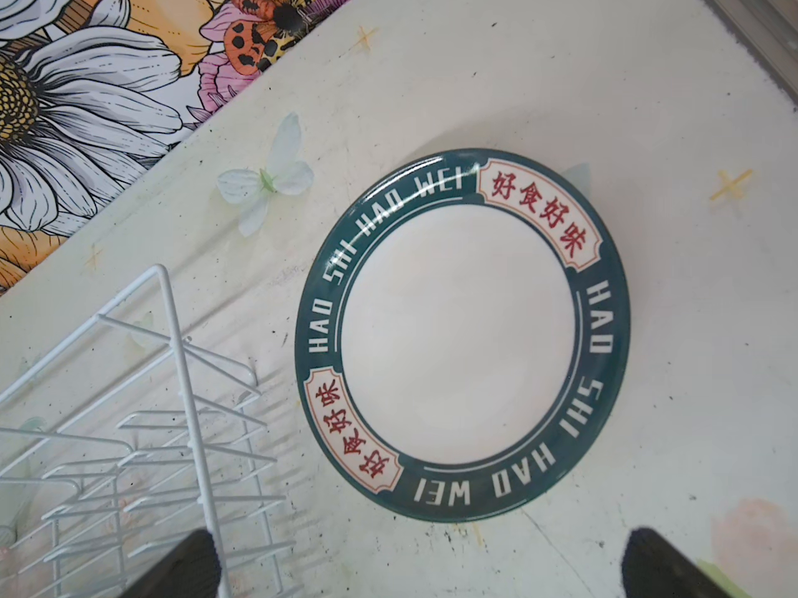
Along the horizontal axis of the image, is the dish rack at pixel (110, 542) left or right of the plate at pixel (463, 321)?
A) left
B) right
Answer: A
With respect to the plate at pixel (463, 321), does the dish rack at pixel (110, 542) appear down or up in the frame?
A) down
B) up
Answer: A
